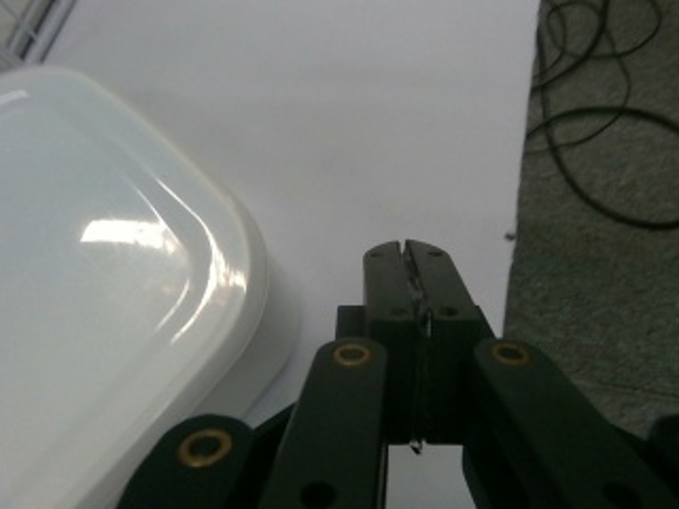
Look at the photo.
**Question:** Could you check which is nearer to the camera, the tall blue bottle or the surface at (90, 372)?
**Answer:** I don't see any tall blue bottle in this image.

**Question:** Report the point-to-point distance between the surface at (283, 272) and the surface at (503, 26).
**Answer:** Going straight from the surface at (283, 272) to the surface at (503, 26) covers 5.7 inches.

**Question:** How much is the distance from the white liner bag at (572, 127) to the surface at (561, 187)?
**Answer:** I can't tell, because I don't see any white liner bag.

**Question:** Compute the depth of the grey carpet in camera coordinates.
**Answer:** The range from the camera to the grey carpet is 36.7 inches.

